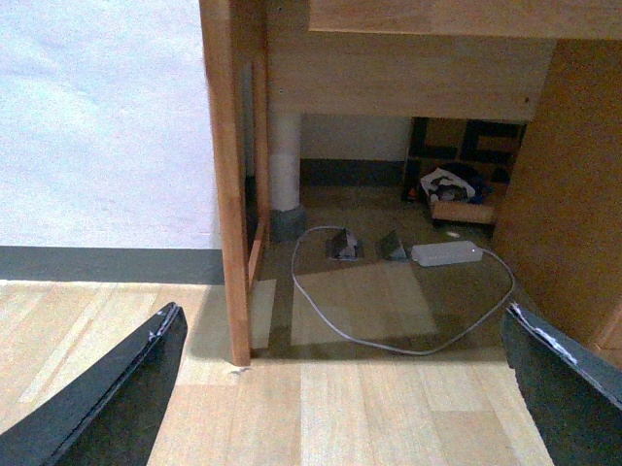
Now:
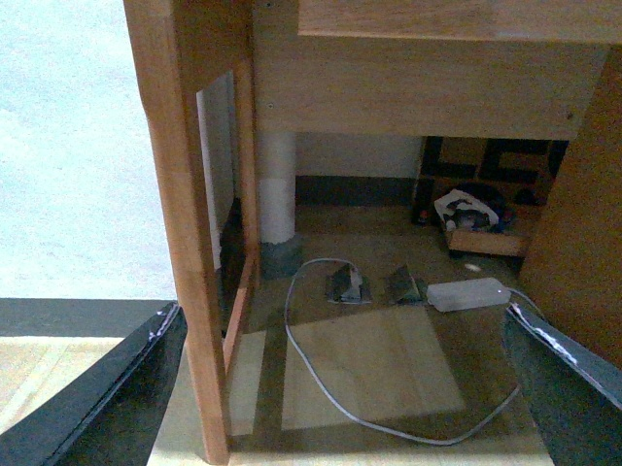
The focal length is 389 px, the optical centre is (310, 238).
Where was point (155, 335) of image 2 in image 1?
on the gripper
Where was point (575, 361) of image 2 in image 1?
on the gripper
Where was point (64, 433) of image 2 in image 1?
on the gripper
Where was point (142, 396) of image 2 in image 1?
on the gripper
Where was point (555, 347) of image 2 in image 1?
on the gripper
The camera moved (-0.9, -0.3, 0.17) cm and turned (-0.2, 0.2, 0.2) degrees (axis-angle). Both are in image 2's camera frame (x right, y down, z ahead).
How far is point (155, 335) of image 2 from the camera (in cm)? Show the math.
In image 1: it moves with the camera, so can't triangulate
Depth ≈ 8.6 cm
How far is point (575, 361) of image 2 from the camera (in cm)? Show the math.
In image 1: it moves with the camera, so can't triangulate
Depth ≈ 7.7 cm
